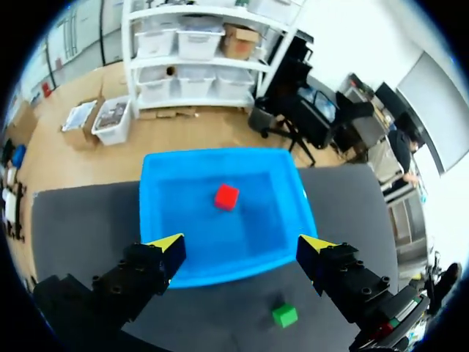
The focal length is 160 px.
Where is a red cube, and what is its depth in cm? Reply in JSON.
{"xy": [227, 194], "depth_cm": 22.8}
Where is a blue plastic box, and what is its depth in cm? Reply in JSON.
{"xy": [246, 241], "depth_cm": 23.7}
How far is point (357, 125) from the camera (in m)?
2.146
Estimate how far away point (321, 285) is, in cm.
6.3
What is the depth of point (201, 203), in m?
0.243
